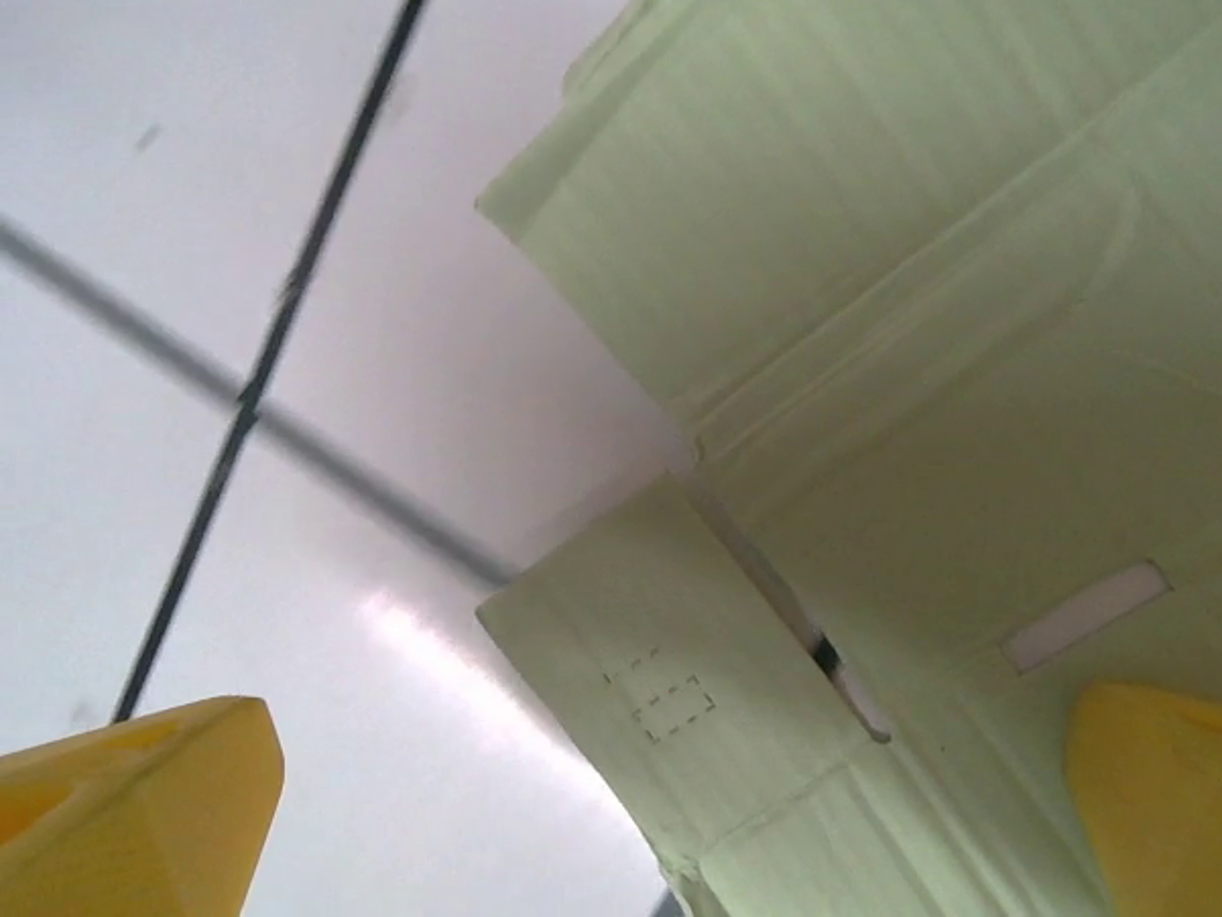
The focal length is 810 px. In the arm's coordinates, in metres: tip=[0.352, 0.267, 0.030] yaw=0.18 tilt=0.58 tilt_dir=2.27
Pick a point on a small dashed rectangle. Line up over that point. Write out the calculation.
Small dashed rectangle: at (665, 694)
Where the gripper would land: (707, 691)
Offset right in the image ~ -0.006 m
Offset up in the image ~ -0.001 m
Image right, in the arm's axes = (cos(yaw), sin(yaw)) = (cos(0.18), sin(0.18)) = (0.984, 0.179)
Image up, in the arm's axes = (-sin(yaw), cos(yaw)) = (-0.179, 0.984)
Move = offset right * image right + offset up * image up = -0.006 * (0.984, 0.179) + (-0.001) * (-0.179, 0.984) = (-0.006, -0.002) m
Target = tip + move = (0.352, 0.267) + (-0.006, -0.002) = (0.346, 0.265) m
Distance to move = sqrt((-0.006)**2 + (-0.002)**2) = 0.006 m
Lined up already (within 0.02 m)? 0.006 < 0.02, so yes
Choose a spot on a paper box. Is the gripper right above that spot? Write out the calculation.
Paper box: at (954, 247)
Where the gripper would land: (707, 691)
Offset right in the image ~ 0.034 m
Offset up in the image ~ 0.057 m
Image right, in the arm's axes = (cos(yaw), sin(yaw)) = (cos(0.18), sin(0.18)) = (0.984, 0.179)
Image up, in the arm's axes = (-sin(yaw), cos(yaw)) = (-0.179, 0.984)
Move = offset right * image right + offset up * image up = 0.034 * (0.984, 0.179) + 0.057 * (-0.179, 0.984) = (0.023, 0.062) m
Target = tip + move = (0.352, 0.267) + (0.023, 0.062) = (0.375, 0.329) m
Distance to move = sqrt(0.023**2 + 0.062**2) = 0.066 m
Lined up (within 0.02 m)? 0.066 >= 0.02, so no
